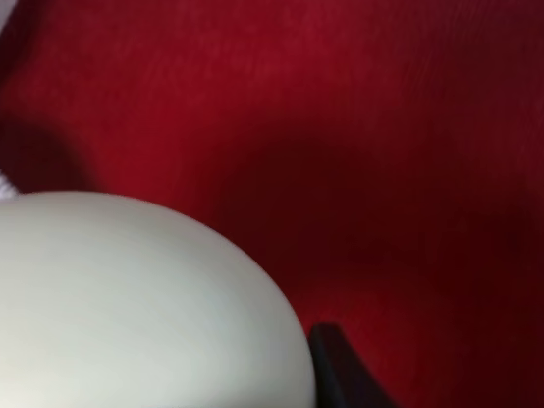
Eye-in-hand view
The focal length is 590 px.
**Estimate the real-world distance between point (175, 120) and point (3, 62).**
0.069 m.

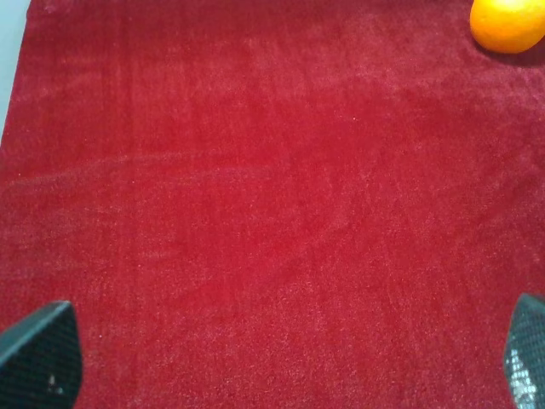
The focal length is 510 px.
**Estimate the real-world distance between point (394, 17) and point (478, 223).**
0.261 m.

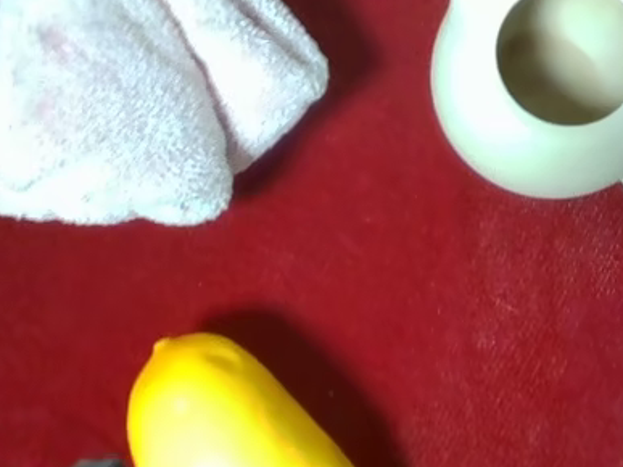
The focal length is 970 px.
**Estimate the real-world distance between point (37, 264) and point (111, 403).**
0.061 m.

